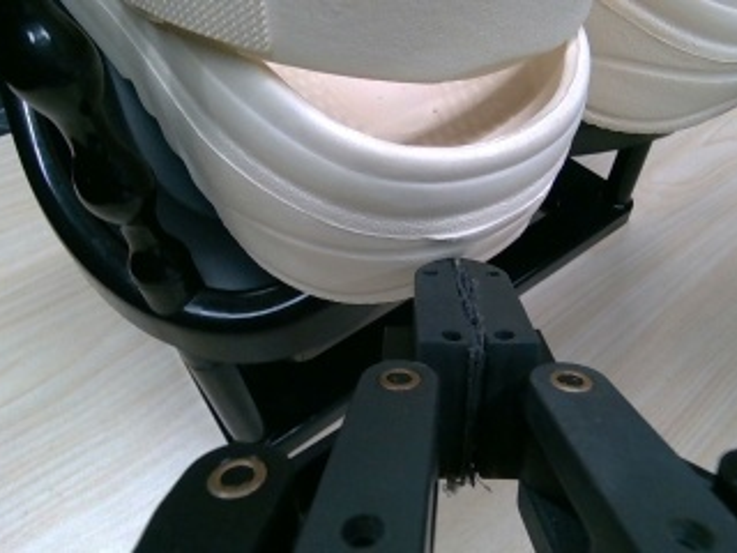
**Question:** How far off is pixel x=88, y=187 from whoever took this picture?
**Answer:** 11.3 centimetres

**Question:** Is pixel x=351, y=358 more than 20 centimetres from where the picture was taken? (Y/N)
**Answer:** Y

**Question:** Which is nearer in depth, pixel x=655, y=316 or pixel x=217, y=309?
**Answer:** pixel x=217, y=309

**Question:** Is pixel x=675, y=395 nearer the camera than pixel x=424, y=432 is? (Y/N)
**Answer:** N

